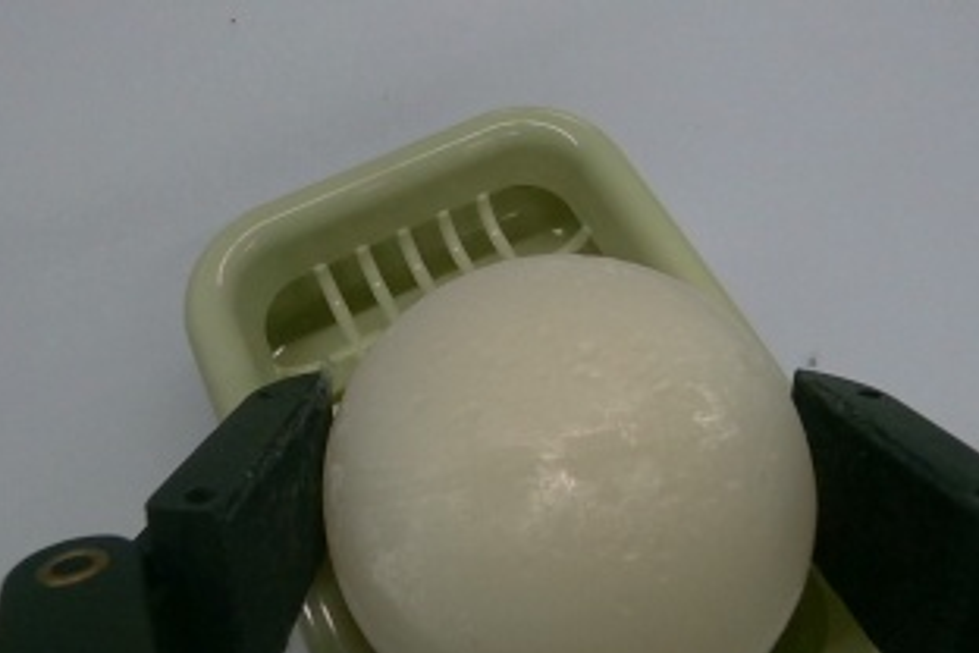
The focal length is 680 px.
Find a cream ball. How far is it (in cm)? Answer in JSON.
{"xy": [569, 510], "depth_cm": 7.1}
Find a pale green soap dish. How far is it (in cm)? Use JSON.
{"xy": [516, 186], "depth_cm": 13.6}
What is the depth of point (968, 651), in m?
0.069
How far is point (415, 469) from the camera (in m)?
0.076
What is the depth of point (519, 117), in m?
0.129
